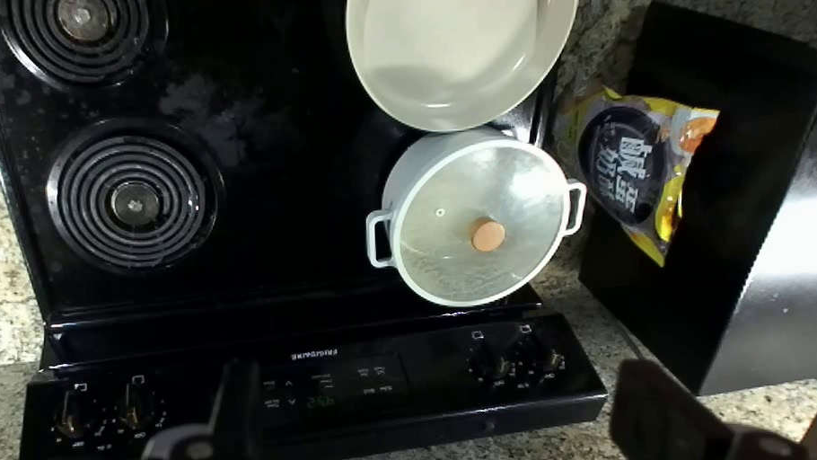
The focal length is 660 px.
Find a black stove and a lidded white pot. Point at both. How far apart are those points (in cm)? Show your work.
Black stove: at (278, 180), depth ≈ 87.8 cm
Lidded white pot: at (429, 261), depth ≈ 87.6 cm
Difference in the image plane ≈ 22.9 cm
Depth difference = 87.8 - 87.6 = 0.2 cm
Straight-line distance = √(difference in the image plane² + depth difference²) = √(22.9² + 0.2²) = 22.9 cm
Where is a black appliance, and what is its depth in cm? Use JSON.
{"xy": [690, 296], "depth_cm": 90.6}
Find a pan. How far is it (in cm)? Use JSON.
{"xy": [458, 55], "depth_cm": 82.2}
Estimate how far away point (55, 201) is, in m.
0.83
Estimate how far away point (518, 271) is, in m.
0.88
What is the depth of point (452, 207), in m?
0.86
